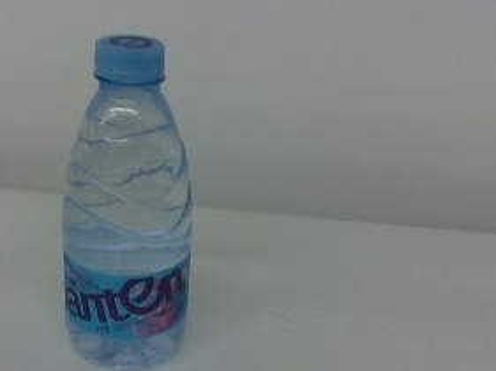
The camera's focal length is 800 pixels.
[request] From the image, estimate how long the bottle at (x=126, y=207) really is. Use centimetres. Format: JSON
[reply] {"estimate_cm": 16.2}
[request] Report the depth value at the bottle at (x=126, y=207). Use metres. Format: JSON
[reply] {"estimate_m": 0.358}
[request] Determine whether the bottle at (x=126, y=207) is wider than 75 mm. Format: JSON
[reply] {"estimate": false}
